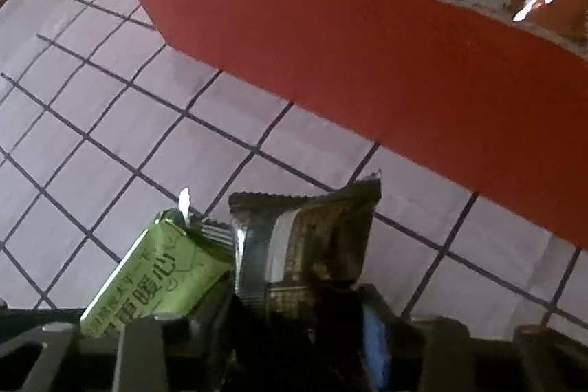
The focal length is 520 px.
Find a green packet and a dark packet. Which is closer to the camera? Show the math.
Green packet: pixel (168, 271), depth ≈ 18.5 cm
Dark packet: pixel (294, 243), depth ≈ 13.5 cm
Comparison: 13.5 < 18.5
Closer to the camera: dark packet
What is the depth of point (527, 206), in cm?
17.4
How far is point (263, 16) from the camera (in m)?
0.177
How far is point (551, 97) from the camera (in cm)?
11.2
